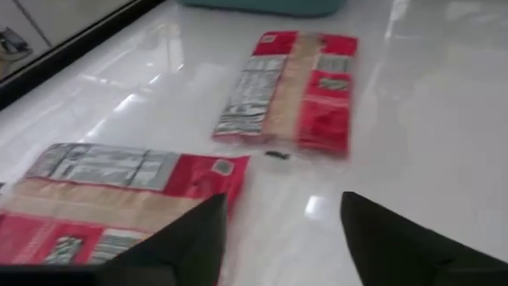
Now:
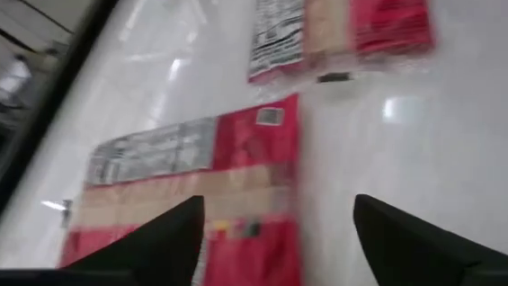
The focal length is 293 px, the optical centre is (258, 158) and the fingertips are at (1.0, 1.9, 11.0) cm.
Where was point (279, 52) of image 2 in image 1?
[244, 124]
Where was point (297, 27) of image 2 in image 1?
[261, 111]
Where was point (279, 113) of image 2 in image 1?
[231, 167]
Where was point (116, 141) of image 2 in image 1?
[76, 146]
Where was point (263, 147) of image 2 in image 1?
[211, 188]
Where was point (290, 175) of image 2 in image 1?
[229, 214]
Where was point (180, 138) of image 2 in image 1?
[141, 160]
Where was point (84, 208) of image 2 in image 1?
[18, 194]
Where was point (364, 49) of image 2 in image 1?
[303, 143]
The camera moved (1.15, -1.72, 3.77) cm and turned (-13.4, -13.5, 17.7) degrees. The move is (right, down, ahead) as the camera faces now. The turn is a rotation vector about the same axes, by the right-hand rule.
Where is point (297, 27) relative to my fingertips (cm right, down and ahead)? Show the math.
Match in image 1: (261, 111)
Lens distortion: small
Corrected for the turn = (261, 111) rotated by (13.4, 13.5, -17.7) degrees = (306, 25)
Disparity in x = 306 - 297 = 9 px, too small to triangulate
Estimated depth ≈ 17.0 cm
Right of the camera = (x - centre x) · depth / focal length = (297 - 258) · 17.0 / 293 = 2.3 cm
Down from the camera = (y - centre y) · depth / focal length = (27 - 158) · 17.0 / 293 = -7.6 cm
From the fingertips = (right, down, depth) - fingertips = (2.3, -7.6, 17.0) - (1.0, 1.9, 11.0) = (1.3, -9.5, 6.0) cm
Between the fingers? no
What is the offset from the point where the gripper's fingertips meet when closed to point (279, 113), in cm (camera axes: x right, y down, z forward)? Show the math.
Match in image 1: (231, 167)
Lens distortion: small
Corrected for the turn = (231, 167) rotated by (13.4, 13.5, -17.7) degrees = (293, 95)
Disparity in y = 95 - 113 = -18 px
Pixels from centre = 95 - 158 = -63 px
Depth = (focal length · move down - pixels from centre · move ahead) / disparity = (293 · (-1.72) - (-63) · 3.77) / (-18) = (-503.96 - (-237.51)) / (-18) = -266.45 / (-18) = 14.8 cm
Right of the camera = (x - centre x) · depth / focal length = (279 - 258) · 14.8 / 293 = 1.1 cm
Down from the camera = (y - centre y) · depth / focal length = (113 - 158) · 14.8 / 293 = -2.3 cm
From the fingertips = (right, down, depth) - fingertips = (1.1, -2.3, 14.8) - (1.0, 1.9, 11.0) = (0.1, -4.2, 3.8) cm
Between the fingers? no
